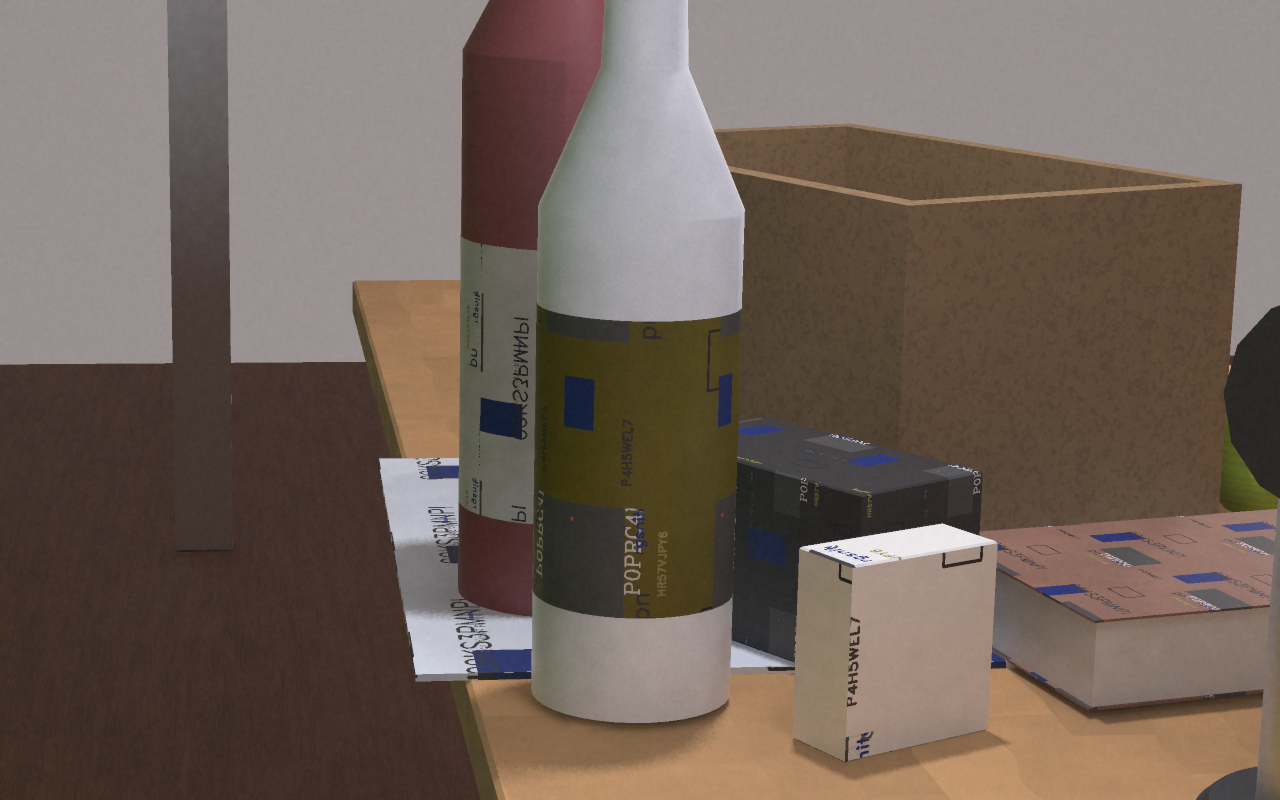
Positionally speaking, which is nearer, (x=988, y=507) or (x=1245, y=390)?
(x=1245, y=390)

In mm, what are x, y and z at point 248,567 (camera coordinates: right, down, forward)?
(-617, 264, 3997)

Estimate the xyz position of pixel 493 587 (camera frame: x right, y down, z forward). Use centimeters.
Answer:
(-6.2, 7.9, 106.9)

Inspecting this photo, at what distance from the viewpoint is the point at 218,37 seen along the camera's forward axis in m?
3.92

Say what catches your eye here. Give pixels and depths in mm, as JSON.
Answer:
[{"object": "box", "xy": [893, 640], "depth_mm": 907}]

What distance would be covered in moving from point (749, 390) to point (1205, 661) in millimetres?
294

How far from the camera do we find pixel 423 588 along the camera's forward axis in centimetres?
110.1

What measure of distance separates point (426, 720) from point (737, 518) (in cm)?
232.8

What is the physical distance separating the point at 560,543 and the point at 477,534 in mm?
146

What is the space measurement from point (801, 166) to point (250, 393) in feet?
13.15

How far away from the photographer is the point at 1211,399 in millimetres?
1204

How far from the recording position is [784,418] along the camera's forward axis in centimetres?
117.1

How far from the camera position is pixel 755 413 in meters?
1.19

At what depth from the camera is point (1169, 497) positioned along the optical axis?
47.27 inches

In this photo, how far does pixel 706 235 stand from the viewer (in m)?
0.90

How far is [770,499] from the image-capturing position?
3.307ft

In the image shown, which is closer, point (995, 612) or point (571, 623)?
point (571, 623)

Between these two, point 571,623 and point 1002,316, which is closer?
point 571,623
